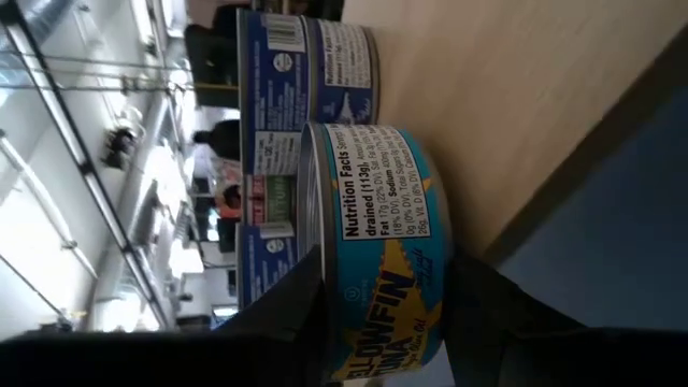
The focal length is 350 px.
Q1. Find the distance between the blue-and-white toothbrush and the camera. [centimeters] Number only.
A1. Not in view.

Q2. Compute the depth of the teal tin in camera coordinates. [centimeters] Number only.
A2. 8.5

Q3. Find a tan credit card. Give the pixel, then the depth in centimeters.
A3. No tan credit card in view.

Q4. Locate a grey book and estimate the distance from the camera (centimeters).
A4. Can't see any grey book.

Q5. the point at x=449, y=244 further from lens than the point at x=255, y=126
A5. No.

